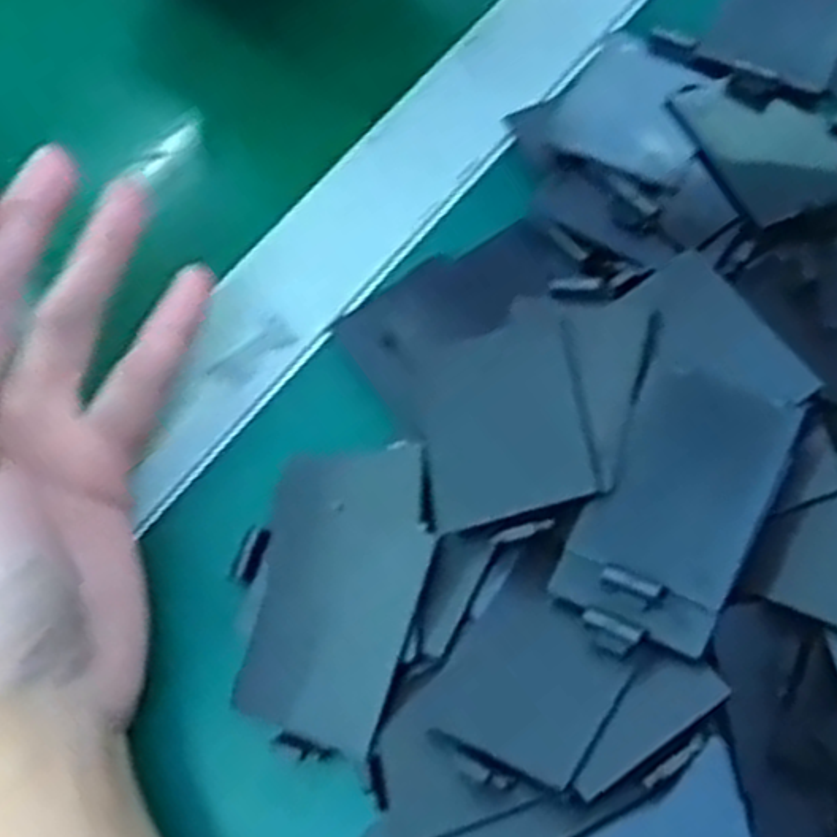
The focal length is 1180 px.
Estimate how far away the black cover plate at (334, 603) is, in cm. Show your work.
Edge pixels: (405, 442), (309, 749)
True size ~ 8.9 cm
Size in pixels = sqrt((405 - 309)**2 + (749 - 442)**2) = 322 px
Depth = focal length * true size / size in pixels = 1180 * 8.9 / 322 = 32.6 cm
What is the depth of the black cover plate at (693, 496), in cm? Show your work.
Edge pixels: (733, 386), (620, 627)
True size ~ 7.1 cm
Size in pixels = sqrt((733 - 620)**2 + (627 - 386)**2) = 266 px
Depth = focal length * true size / size in pixels = 1180 * 7.1 / 266 = 31.5 cm
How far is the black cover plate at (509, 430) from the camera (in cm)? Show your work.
Edge pixels: (515, 304), (562, 506)
True size ~ 5.9 cm
Size in pixels = sqrt((562 - 515)**2 + (506 - 304)**2) = 207 px
Depth = focal length * true size / size in pixels = 1180 * 5.9 / 207 = 33.6 cm
